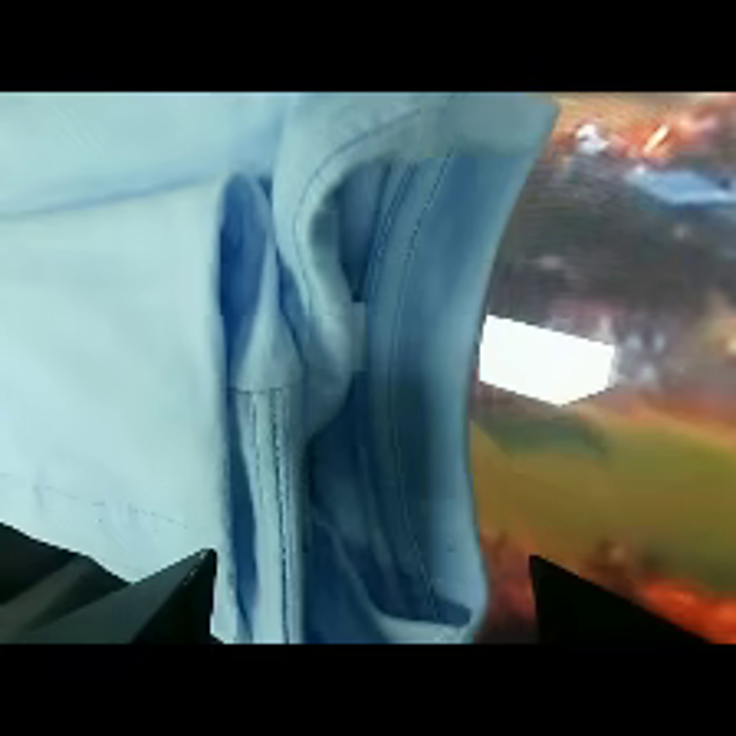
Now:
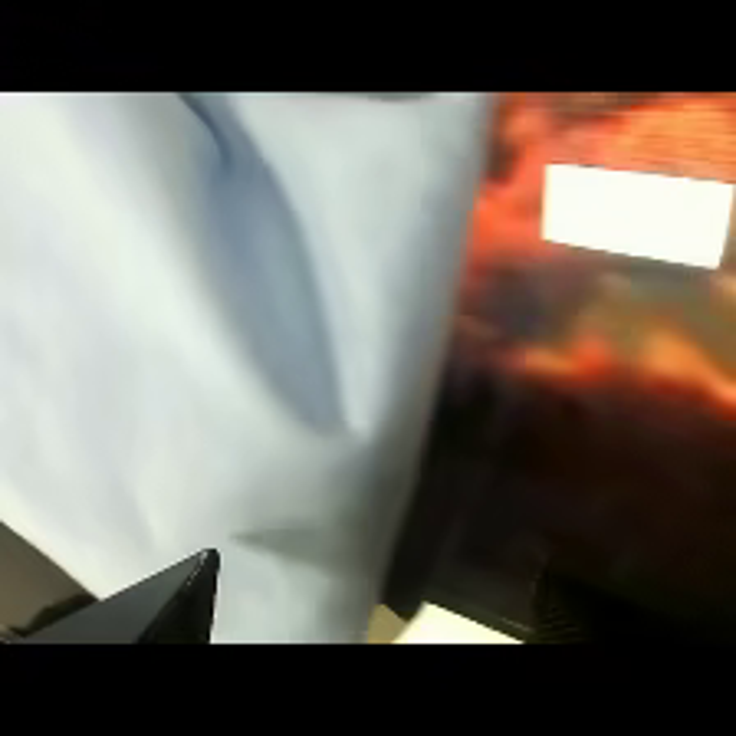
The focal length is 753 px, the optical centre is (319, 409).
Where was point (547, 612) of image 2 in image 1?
on the gripper
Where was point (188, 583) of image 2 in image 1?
on the gripper
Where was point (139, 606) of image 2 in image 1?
on the gripper
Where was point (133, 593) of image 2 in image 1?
on the gripper
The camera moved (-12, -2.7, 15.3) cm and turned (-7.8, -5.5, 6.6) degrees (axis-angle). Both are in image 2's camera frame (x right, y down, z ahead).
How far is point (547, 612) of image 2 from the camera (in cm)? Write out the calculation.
In image 1: it moves with the camera, so can't triangulate
Depth by eye ~ 14.9 cm
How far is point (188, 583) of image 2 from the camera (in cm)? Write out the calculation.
In image 1: it moves with the camera, so can't triangulate
Depth by eye ~ 14.6 cm
